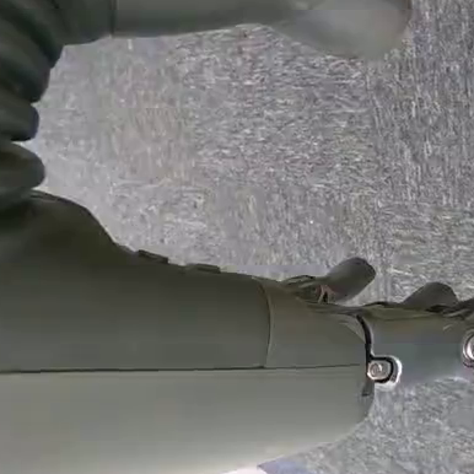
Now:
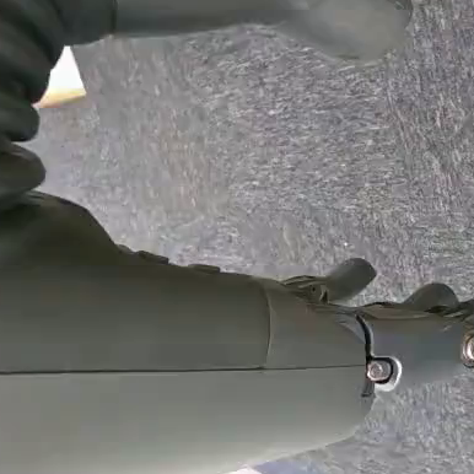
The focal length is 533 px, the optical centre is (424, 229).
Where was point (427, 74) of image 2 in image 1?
[407, 64]
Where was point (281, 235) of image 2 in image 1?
[247, 206]
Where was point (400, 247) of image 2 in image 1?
[365, 231]
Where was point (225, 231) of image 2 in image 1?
[190, 196]
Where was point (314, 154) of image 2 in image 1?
[288, 129]
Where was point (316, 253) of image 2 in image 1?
[281, 228]
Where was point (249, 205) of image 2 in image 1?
[217, 173]
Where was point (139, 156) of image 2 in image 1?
[106, 110]
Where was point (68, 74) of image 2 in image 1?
hidden
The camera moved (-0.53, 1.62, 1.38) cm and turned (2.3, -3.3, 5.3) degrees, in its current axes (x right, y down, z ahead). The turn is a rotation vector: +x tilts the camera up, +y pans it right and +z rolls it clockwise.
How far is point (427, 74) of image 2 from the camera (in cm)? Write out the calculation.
Same point in image 1: (407, 64)
Lens distortion: small
Without the rotation = (407, 64) rotated by (-2.3, 3.3, -5.3) degrees = (424, 88)
Disparity in y = 88 − 74 = 14 px
Pixels from centre = 88 − 229 = -141 px
Depth = (focal length × move down − pixels from centre × move ahead) / disparity = (533 × 1.62 − (-141) × 1.38) / 14 = (863.46 − (-194.58)) / 14 = 1058.04 / 14 = 75.6 cm
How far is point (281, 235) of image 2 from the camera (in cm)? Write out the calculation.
Same point in image 1: (247, 206)
Lens distortion: small
Without the rotation = (247, 206) rotated by (-2.3, 3.3, -5.3) degrees = (280, 242)
Disparity in y = 242 − 235 = 7 px, too small to triangulate
Depth by eye ≈ 110.1 cm
